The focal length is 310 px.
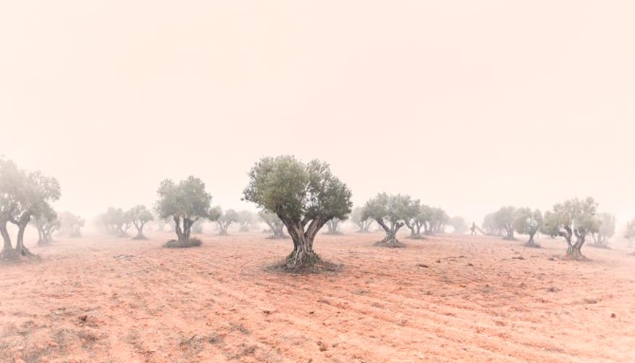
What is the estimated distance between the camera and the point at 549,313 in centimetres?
1406

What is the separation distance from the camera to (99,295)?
15953mm

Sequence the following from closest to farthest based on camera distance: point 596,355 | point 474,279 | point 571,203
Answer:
point 596,355, point 474,279, point 571,203

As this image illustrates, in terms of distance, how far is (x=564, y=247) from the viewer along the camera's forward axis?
162 feet

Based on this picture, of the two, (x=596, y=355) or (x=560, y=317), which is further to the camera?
(x=560, y=317)

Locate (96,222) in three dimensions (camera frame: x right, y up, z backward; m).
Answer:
(-55.53, -10.29, -78.31)

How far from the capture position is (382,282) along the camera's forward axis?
19.2m

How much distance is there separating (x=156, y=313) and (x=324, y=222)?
13.0 m

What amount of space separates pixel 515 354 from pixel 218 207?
61.4m

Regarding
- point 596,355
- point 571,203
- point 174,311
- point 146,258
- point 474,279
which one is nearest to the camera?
point 596,355

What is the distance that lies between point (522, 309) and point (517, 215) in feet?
151

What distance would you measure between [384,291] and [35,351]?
1451cm

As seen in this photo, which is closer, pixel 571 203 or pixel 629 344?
pixel 629 344

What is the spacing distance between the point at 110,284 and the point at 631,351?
2386 centimetres

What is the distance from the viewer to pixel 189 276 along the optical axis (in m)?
21.0

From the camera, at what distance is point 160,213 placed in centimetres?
4025

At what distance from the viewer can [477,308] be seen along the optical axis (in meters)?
14.6

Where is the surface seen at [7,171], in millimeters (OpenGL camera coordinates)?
(-26370, 834, -26562)

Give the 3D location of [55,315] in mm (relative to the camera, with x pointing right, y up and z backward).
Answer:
(-10537, -5385, -12555)

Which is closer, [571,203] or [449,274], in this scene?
[449,274]

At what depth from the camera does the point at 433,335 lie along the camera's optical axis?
1112 centimetres

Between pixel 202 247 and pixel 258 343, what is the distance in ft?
102

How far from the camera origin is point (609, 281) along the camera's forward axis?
2094cm
